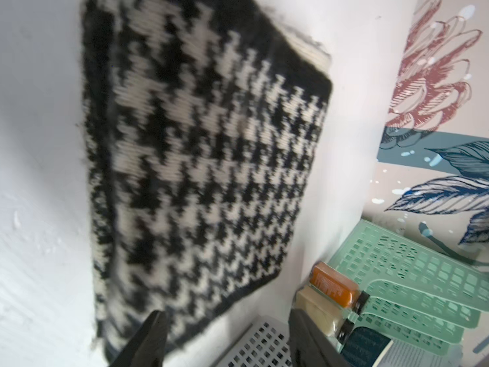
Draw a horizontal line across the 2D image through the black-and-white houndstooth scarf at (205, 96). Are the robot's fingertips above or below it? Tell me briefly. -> In the 2D image, the robot's fingertips are below the black-and-white houndstooth scarf at (205, 96).
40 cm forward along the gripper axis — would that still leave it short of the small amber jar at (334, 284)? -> no
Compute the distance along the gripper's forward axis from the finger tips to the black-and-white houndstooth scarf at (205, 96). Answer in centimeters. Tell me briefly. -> Approx. 4.9 cm.
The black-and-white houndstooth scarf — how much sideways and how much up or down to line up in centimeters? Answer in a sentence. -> Adjust 1.1 cm left and 7.9 cm up.
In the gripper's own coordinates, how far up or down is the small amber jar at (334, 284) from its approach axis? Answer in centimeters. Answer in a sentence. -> It's 26.0 cm down.
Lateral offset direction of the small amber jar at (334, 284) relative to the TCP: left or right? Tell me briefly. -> Right, that's it.
